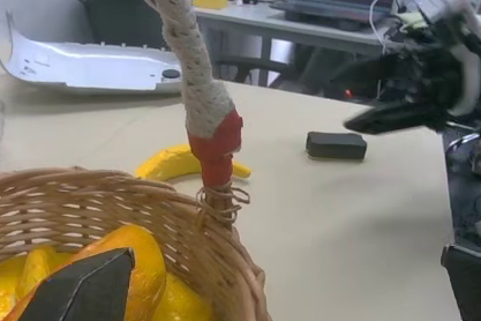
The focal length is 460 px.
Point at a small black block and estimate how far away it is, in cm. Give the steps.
Location: (336, 144)
Opposite edges: (305, 144), (365, 148)
Apparent size = √((365 − 305)² + (148 − 144)²) = 60 px
Actual size ≈ 6.8 cm
Depth = focal length × actual size / apparent size = 460 × 6.8 / 60 = 52.1 cm
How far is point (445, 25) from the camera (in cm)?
34.2
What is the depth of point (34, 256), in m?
0.250
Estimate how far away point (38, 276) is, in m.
0.242
